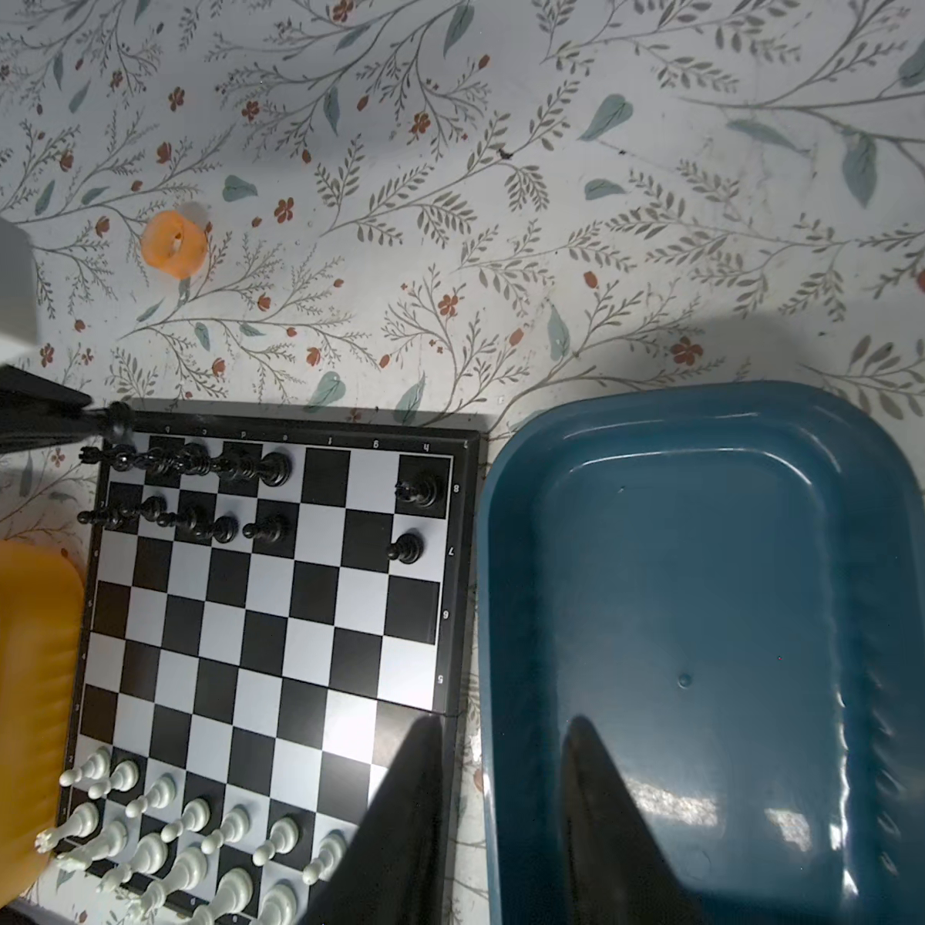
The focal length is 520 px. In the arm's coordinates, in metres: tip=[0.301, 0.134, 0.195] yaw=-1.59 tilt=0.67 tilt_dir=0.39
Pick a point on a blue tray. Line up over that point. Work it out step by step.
Blue tray: pixel (707, 586)
Where the gripper would land: (605, 603)
Offset right in the picture: about 0.050 m
Offset up in the picture: about 0.009 m
Picture right, in the arm's axes = (cos(yaw), sin(yaw)) = (cos(-1.59), sin(-1.59)) = (-0.019, -1.000)
Picture up, in the arm's axes = (-sin(yaw), cos(yaw)) = (1.000, -0.019)
Move = offset right * picture right + offset up * picture up = 0.050 * (-0.019, -1.000) + 0.009 * (1.000, -0.019) = (0.008, -0.050) m
Target = tip + move = (0.301, 0.134) + (0.008, -0.050) = (0.309, 0.084) m
Length of the move = sqrt(0.008^2 + (-0.050)^2) = 0.051 m
Lined up to begin with (within 0.02 m)? 0.051 >= 0.02, so no
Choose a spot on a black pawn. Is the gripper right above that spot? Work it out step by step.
Black pawn: pixel (403, 550)
Where the gripper would land: (605, 603)
Offset right in the picture: about -0.101 m
Offset up in the picture: about 0.025 m
Picture right, in the arm's axes = (cos(yaw), sin(yaw)) = (cos(-1.59), sin(-1.59)) = (-0.019, -1.000)
Picture up, in the arm's axes = (-sin(yaw), cos(yaw)) = (1.000, -0.019)
Move = offset right * picture right + offset up * picture up = -0.101 * (-0.019, -1.000) + 0.025 * (1.000, -0.019) = (0.027, 0.101) m
Target = tip + move = (0.301, 0.134) + (0.027, 0.101) = (0.328, 0.235) m
Length of the move = sqrt(0.027^2 + 0.101^2) = 0.105 m
Lined up (within 0.02 m)? 0.105 >= 0.02, so no
